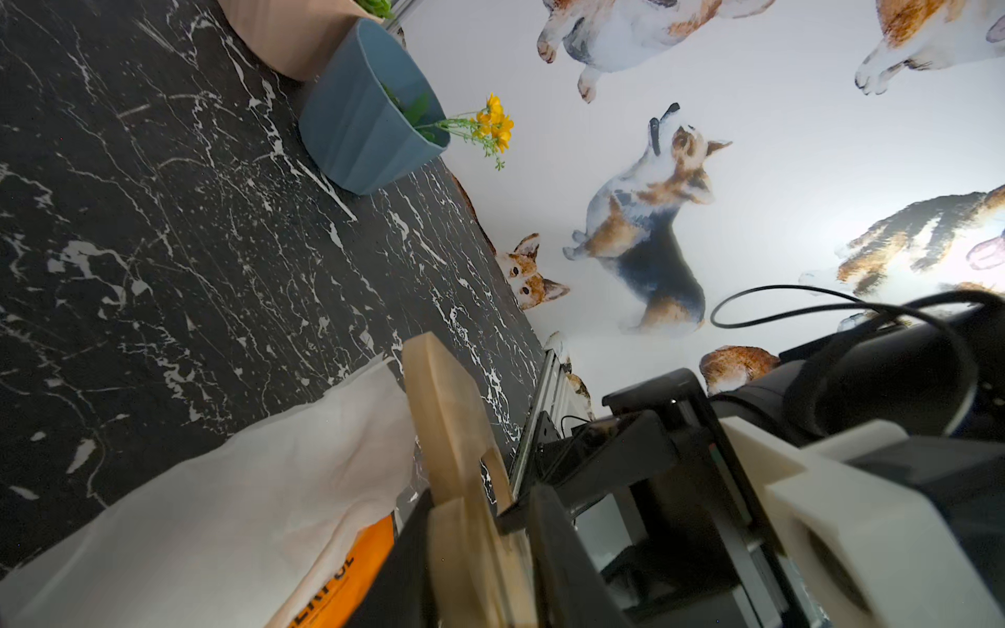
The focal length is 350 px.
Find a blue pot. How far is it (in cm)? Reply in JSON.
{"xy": [364, 145], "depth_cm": 35.2}
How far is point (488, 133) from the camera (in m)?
0.44
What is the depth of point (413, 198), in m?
0.54
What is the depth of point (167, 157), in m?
0.26
